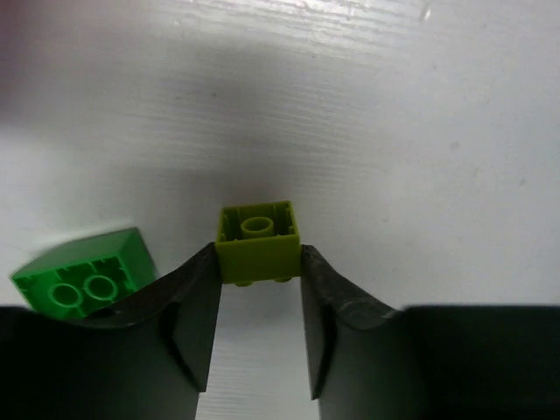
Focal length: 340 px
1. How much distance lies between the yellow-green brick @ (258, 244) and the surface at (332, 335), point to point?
About 6.7cm.
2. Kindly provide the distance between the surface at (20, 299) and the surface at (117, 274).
About 6.8cm.
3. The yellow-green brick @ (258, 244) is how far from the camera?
About 13.0cm.
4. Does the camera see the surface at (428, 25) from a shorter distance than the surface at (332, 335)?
No.
